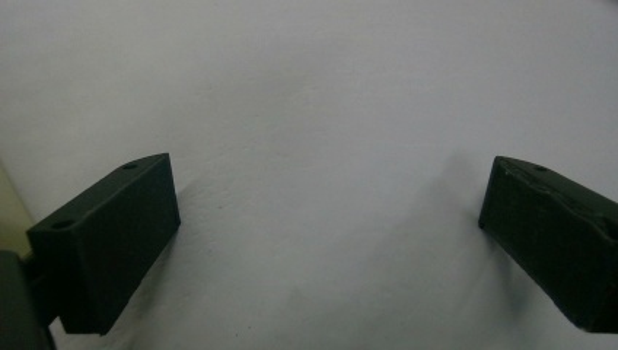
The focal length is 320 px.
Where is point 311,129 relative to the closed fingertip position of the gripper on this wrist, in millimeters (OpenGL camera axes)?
(-4, 11, -2)

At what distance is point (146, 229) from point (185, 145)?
41 millimetres

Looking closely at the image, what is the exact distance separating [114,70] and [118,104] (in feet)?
0.053

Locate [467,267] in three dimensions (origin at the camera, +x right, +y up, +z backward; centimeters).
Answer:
(4.6, -2.7, -9.2)

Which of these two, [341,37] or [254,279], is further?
[341,37]

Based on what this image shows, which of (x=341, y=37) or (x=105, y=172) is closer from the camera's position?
(x=105, y=172)

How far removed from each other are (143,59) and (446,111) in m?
0.116

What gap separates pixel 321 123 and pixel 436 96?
4.5 centimetres

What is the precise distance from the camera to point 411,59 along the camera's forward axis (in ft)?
0.410

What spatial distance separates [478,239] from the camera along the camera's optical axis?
0.095 m

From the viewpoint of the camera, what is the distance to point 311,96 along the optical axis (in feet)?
0.380

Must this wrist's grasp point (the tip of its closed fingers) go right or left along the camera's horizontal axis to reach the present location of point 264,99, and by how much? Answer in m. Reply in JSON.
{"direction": "left", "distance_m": 0.021}

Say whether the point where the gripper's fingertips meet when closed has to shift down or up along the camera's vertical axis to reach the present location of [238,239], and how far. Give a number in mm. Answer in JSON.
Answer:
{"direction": "down", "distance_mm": 24}

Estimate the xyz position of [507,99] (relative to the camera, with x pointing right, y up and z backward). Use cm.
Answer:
(7.5, 2.8, -11.8)

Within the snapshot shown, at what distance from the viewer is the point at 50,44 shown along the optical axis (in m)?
0.123

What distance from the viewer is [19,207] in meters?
0.095

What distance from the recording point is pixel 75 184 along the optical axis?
10.0 cm

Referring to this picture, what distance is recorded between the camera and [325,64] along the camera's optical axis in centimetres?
12.2

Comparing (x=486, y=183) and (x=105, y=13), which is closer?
(x=486, y=183)

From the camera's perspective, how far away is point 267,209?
0.321 feet

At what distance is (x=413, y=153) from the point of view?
107 millimetres

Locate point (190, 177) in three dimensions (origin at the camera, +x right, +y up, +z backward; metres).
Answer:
(-0.038, -0.001, -0.102)

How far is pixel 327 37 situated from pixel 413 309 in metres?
0.104

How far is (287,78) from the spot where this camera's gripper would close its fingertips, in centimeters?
3.6

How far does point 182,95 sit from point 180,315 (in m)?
0.074
